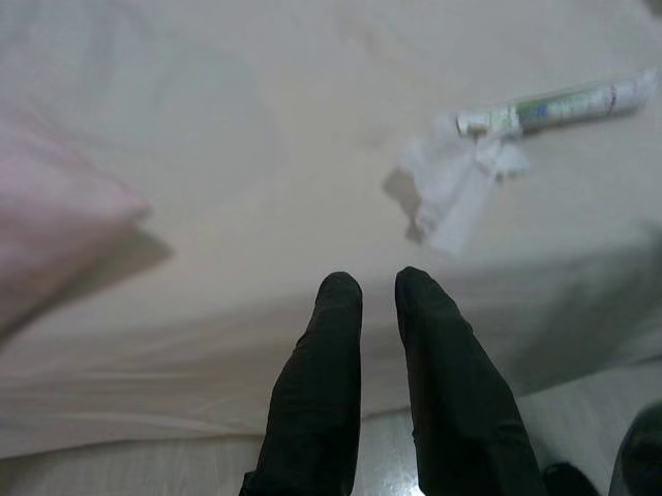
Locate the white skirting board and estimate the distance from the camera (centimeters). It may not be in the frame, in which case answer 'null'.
null

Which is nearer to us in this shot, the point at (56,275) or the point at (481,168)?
point at (56,275)

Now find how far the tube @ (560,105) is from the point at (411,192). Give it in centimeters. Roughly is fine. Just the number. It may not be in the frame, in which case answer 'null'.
14

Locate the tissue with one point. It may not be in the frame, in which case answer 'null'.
(454,187)

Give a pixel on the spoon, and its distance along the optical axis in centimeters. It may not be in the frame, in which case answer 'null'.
null

